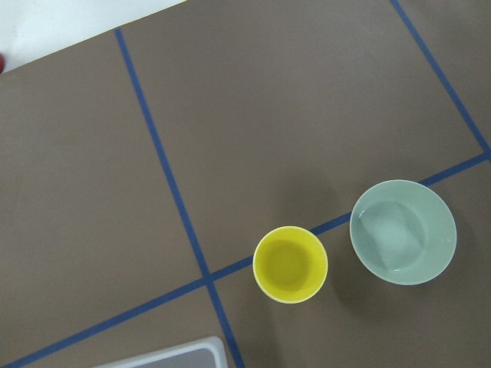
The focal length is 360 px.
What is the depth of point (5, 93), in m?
0.531
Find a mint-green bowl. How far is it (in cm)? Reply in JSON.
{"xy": [403, 231], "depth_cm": 44.4}
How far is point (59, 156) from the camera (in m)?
0.499
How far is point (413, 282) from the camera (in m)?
0.395
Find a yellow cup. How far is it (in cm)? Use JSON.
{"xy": [290, 257], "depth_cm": 44.6}
